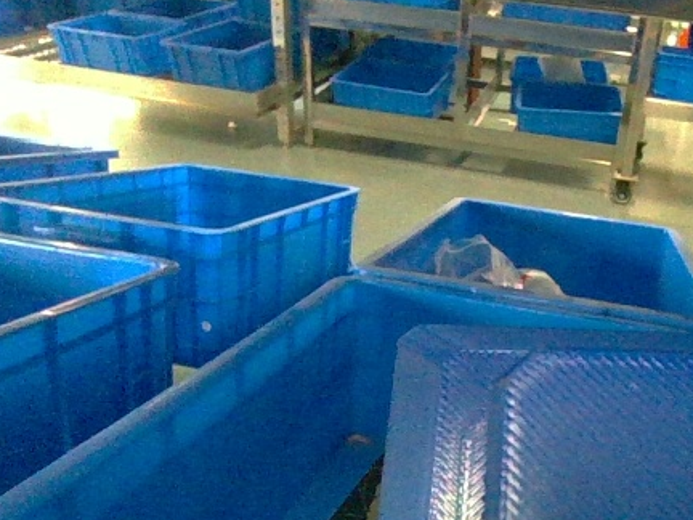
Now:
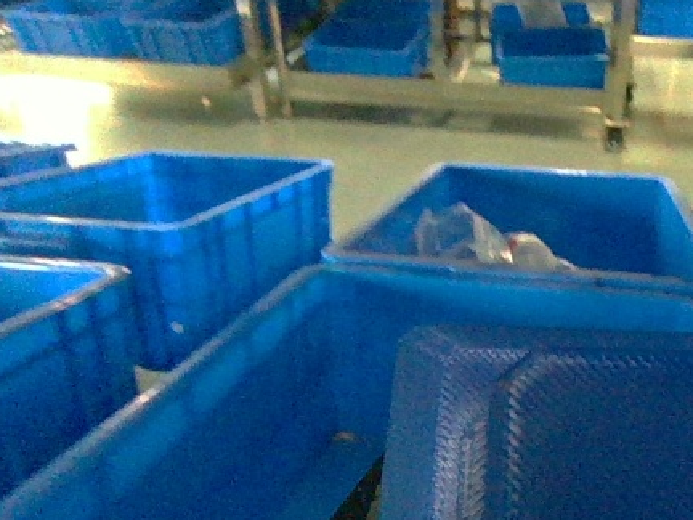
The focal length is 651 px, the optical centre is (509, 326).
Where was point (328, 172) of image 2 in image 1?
[354, 197]
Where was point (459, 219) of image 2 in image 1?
[476, 249]
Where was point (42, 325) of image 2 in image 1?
[105, 303]
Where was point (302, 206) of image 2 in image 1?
[328, 226]
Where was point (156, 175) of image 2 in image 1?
[190, 186]
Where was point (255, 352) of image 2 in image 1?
[294, 345]
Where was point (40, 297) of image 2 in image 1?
[98, 282]
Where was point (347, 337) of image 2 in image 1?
[370, 345]
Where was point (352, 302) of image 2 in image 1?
[378, 312]
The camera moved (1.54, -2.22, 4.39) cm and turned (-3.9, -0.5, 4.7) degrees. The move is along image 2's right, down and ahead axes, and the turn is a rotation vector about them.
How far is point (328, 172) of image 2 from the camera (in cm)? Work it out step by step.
Same point in image 1: (354, 197)
Lens distortion: small
Corrected for the turn = (354, 197) rotated by (3.9, 0.5, -4.7) degrees = (346, 164)
Shift in x = 346 - 328 = 18 px
Pixels from centre = 346 - 509 = -163 px
Depth = (focal length * move right - pixels from centre * move ahead) / shift = (651 * 1.54 - (-163) * 4.39) / 18 = (1002.54 - (-715.57)) / 18 = 1718.11 / 18 = 95.5 cm
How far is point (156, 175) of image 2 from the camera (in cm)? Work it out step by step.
Same point in image 1: (190, 186)
Lens distortion: small
Corrected for the turn = (190, 186) rotated by (3.9, 0.5, -4.7) degrees = (180, 167)
Shift in x = 180 - 156 = 24 px
Pixels from centre = 180 - 509 = -329 px
Depth = (focal length * move right - pixels from centre * move ahead) / shift = (651 * 1.54 - (-329) * 4.39) / 24 = (1002.54 - (-1444.31)) / 24 = 2446.85 / 24 = 102.0 cm
